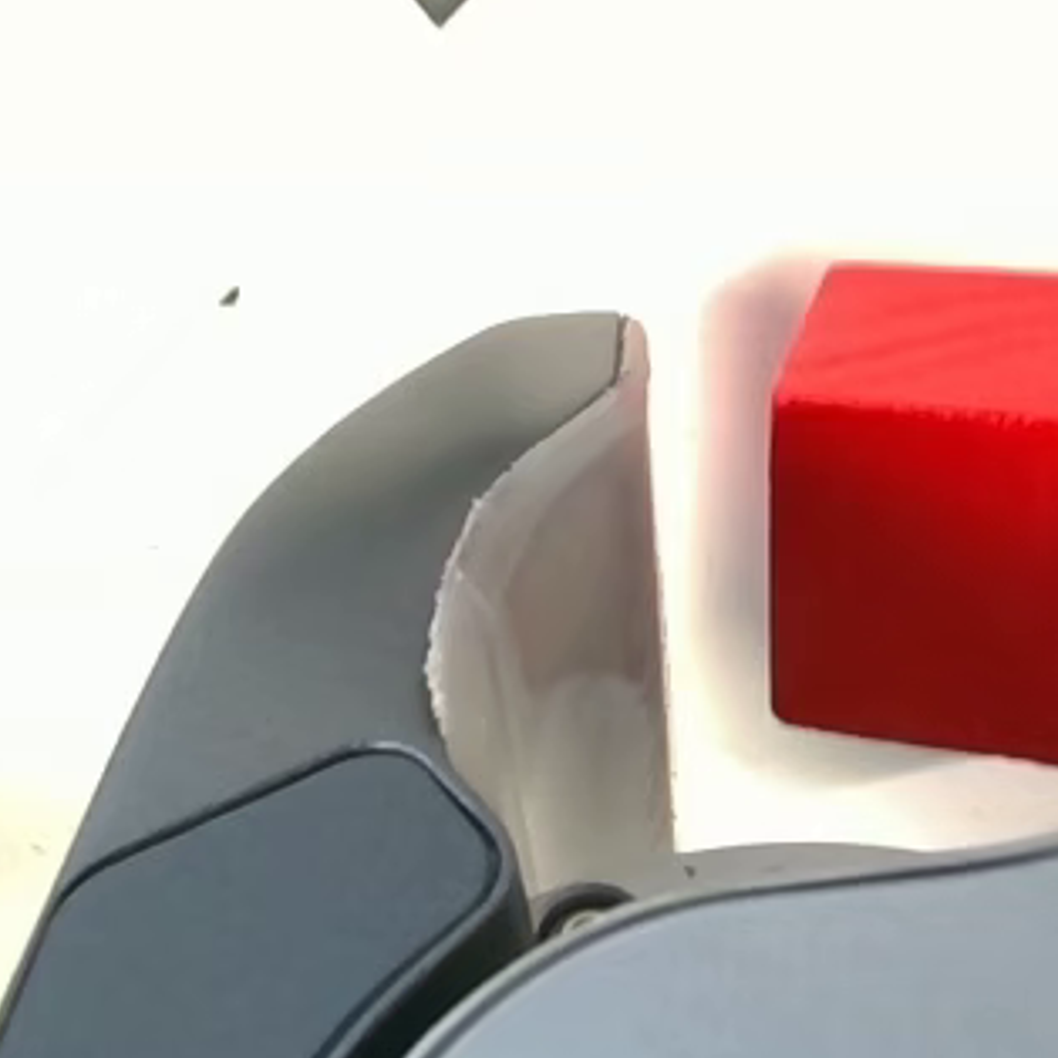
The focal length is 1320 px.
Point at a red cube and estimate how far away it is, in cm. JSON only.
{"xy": [985, 432], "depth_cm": 12.0}
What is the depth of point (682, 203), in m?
0.162
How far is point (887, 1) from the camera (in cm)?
14.4
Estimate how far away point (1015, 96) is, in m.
0.145
